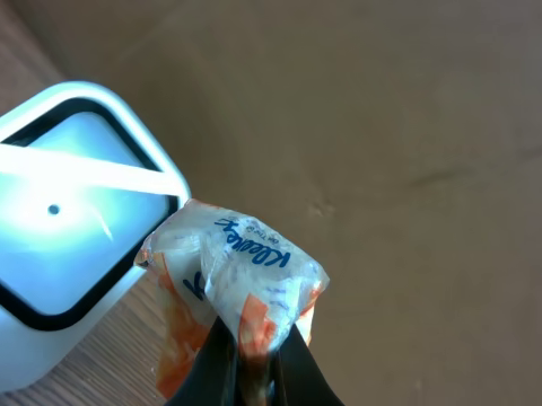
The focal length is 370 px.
Query: How far is point (256, 288) from where the picture was taken?
[A] 41 millimeters
[B] 85 millimeters
Result: B
Query: Of point (477, 68) and point (283, 54), which sits deeper in the scene?
[A] point (283, 54)
[B] point (477, 68)
Result: A
Query: What is the depth value of point (36, 103)?
[A] 149 millimeters
[B] 293 millimeters
[C] 76 millimeters
[D] 39 millimeters
Result: A
Query: Where along the depth axis is point (474, 78), counting from the camera?
[A] 170 millimeters
[B] 120 millimeters
Result: A
Query: What's the range from the camera to point (483, 63)?
[A] 730 millimeters
[B] 165 millimeters
[C] 78 millimeters
[D] 347 millimeters
Result: B
Query: Find out if point (104, 114) is farther than 400 millimeters from the camera
[A] Yes
[B] No
Result: B
